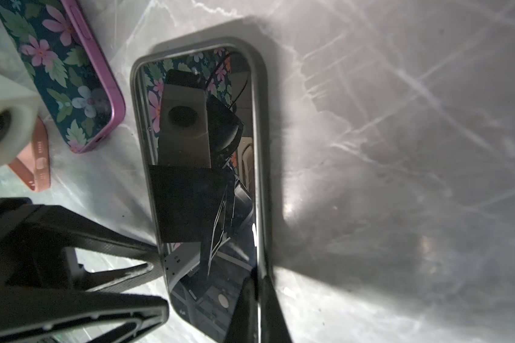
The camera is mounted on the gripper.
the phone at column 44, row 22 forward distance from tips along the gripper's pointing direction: 3.3 inches
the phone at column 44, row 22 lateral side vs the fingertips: Left
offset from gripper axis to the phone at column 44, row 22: Left by 4.8 inches, up by 4.2 inches
